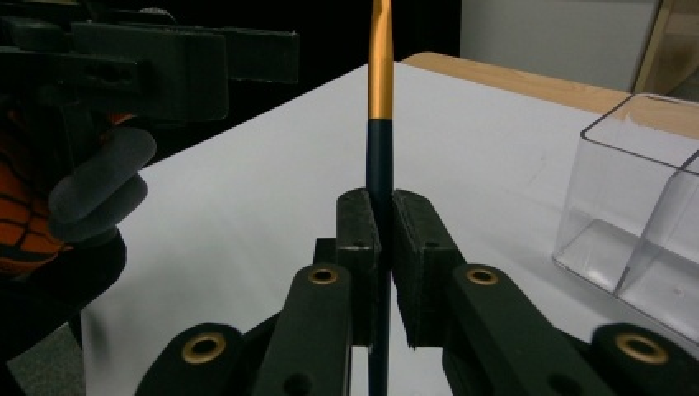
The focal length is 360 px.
- Nearer to camera: the brush at (379, 81), or point (513, 94)?
[a] the brush at (379, 81)
[b] point (513, 94)
- [a]
- Point (513, 94) is how far from the brush at (379, 81)?
[a] 40.9 cm
[b] 69.2 cm
- [a]
- how far is it point (600, 76) to point (73, 58)
[a] 59.5 cm
[b] 96.5 cm
[c] 156.4 cm
[d] 253.7 cm
- [c]
- How far do you reckon point (91, 226) is from point (404, 117)?
[a] 35.3 cm
[b] 22.7 cm
[c] 14.6 cm
- [a]
- Camera-to-point (91, 226) range?
[a] 16.1 cm
[b] 32.5 cm
[c] 3.9 cm
[d] 7.9 cm
- [a]
